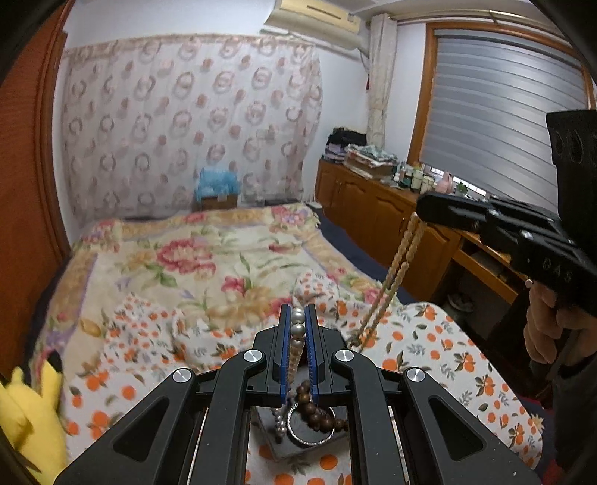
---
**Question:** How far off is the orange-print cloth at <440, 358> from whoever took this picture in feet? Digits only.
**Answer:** 1.0

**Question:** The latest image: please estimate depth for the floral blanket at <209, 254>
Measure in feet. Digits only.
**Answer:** 3.1

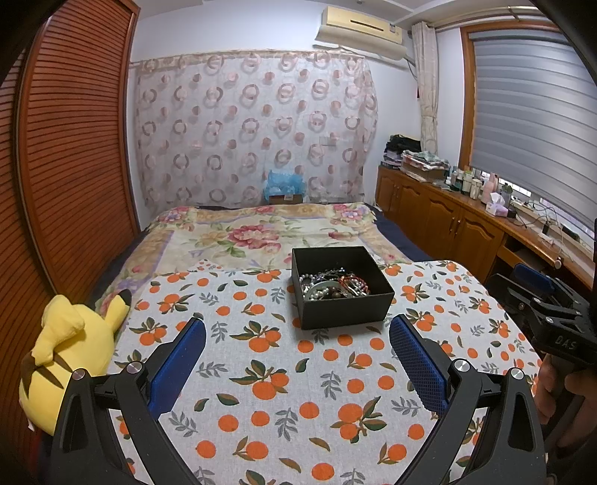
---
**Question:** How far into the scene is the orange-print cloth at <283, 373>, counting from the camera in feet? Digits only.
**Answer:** 0.8

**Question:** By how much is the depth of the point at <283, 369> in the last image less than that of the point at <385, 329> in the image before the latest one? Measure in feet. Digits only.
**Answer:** 0.3

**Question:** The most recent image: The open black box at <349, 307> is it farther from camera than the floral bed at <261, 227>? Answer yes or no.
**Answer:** no

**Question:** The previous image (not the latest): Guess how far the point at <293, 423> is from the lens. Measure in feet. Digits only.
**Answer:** 0.7

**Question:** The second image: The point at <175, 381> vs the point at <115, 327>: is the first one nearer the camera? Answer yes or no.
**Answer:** yes

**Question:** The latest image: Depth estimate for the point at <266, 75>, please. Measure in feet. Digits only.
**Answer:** 5.1

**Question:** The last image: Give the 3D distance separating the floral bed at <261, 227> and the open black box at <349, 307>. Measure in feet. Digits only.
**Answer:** 3.4

